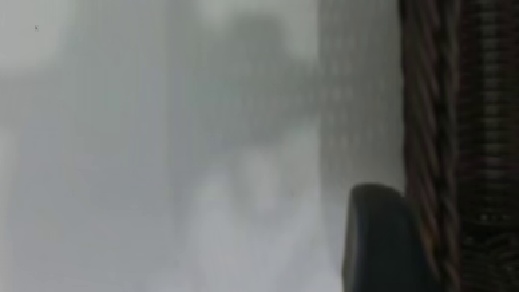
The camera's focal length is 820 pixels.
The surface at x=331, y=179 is 0 centimetres above the table.
